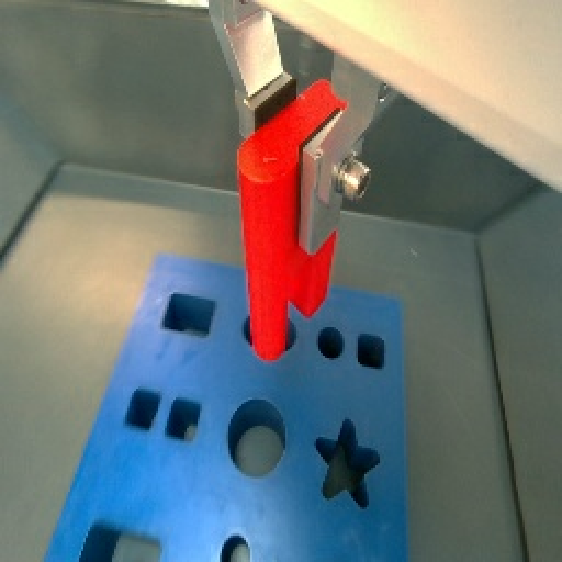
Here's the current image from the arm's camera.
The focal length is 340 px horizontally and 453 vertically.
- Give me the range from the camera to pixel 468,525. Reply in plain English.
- The camera is separated from pixel 468,525 by 26.8 cm.
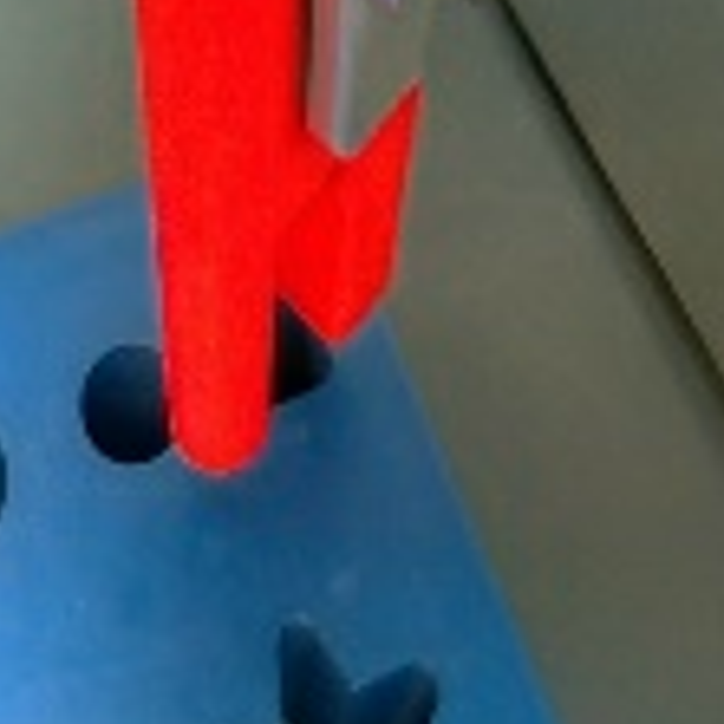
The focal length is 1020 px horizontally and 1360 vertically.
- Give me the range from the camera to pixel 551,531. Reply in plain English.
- The camera is separated from pixel 551,531 by 27.9 cm.
